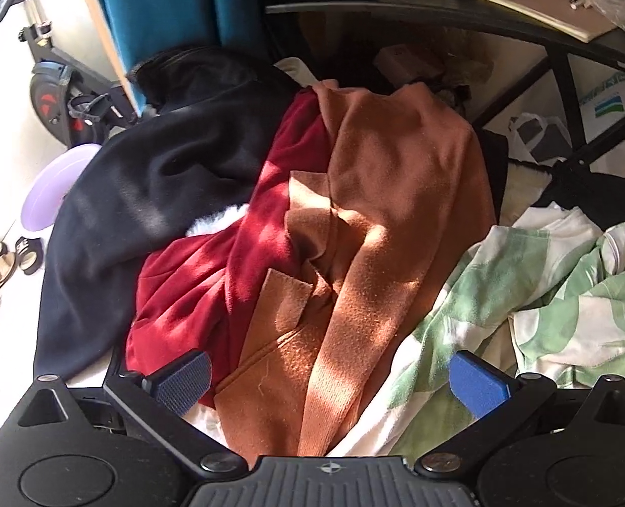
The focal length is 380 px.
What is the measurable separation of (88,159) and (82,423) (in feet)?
5.471

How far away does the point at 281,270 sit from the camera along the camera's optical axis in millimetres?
307

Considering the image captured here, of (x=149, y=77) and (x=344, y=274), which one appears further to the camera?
(x=149, y=77)

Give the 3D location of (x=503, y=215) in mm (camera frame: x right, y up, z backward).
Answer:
(227, 46, -406)

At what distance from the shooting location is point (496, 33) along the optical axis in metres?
0.417

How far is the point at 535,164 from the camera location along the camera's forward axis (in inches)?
19.63

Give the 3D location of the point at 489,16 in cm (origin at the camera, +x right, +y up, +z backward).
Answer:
(24.2, 33.3, -40.6)

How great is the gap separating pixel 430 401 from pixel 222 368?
0.577ft

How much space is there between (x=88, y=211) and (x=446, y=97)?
789mm

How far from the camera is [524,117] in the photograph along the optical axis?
2.854 feet

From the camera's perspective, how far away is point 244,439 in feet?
1.006

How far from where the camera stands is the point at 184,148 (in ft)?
1.346

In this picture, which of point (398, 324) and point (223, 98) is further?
point (223, 98)

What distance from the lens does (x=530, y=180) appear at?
0.449m

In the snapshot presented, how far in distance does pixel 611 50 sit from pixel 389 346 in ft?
1.648

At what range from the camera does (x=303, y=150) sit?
1.305ft

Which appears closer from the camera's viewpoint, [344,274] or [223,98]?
[344,274]

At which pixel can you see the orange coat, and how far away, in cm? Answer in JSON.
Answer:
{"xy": [378, 212], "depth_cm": 33.8}
